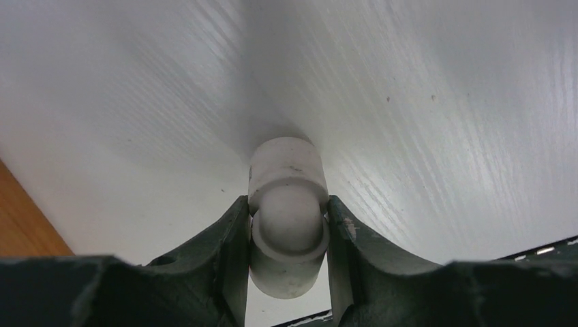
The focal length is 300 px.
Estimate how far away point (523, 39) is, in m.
0.118
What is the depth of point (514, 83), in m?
0.130
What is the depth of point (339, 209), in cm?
12.3
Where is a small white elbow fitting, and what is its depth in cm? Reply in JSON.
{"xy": [287, 185], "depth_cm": 12.4}
